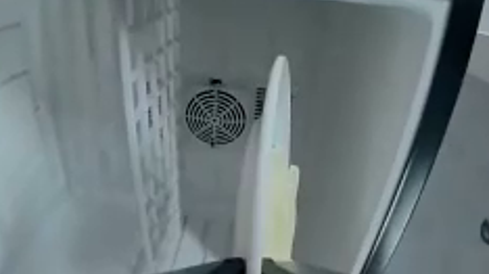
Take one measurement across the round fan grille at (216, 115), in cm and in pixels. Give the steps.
Real size ≈ 7.8 cm
Edges: (216, 88), (216, 145)
Apparent size = 145 - 88 = 57 px
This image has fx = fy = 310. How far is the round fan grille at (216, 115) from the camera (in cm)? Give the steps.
Depth = focal length · real size / apparent size = 310 · 7.8 / 57 = 42.4 cm
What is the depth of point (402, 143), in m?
0.187
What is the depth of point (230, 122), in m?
0.412
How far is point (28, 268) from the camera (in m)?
0.359
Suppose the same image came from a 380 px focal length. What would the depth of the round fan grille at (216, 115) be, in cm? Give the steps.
Depth = focal length · real size / apparent size = 380 · 7.8 / 57 = 52.0 cm
